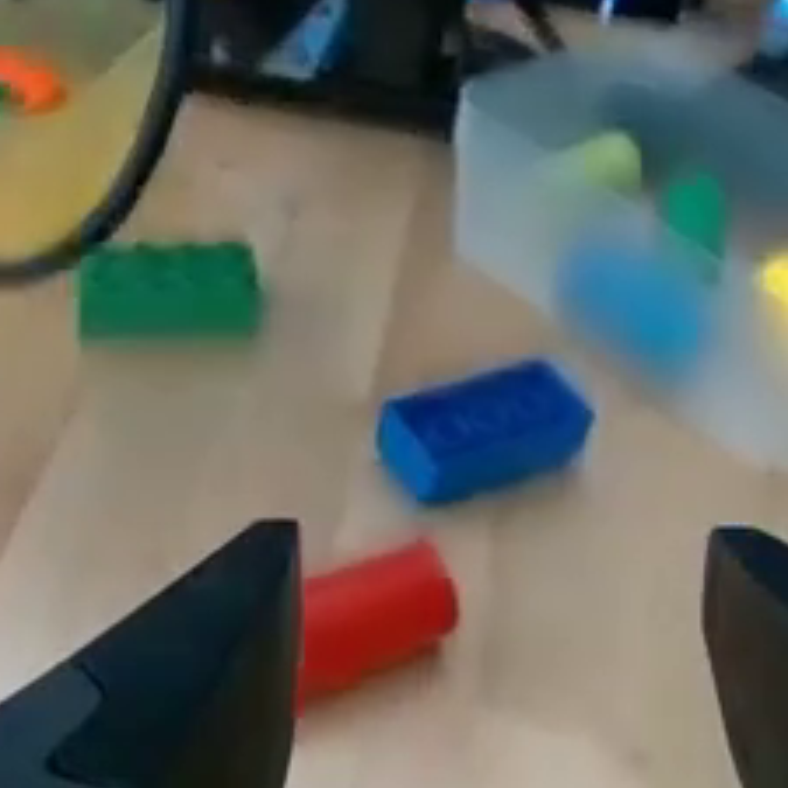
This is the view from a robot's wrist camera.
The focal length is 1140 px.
Determine whether the green brick @ (173, 292) is narrower than 0.8 inches.
No.
how long the green brick @ (173, 292) is?
Roughly 2.6 inches.
The blue brick @ (488, 425) — depth?
Roughly 14.2 inches.
Give me the depth of the green brick @ (173, 292).
Roughly 15.6 inches.
If I'm looking through this camera, how far away is the red cylinder @ (369, 611)?
Roughly 11.6 inches.
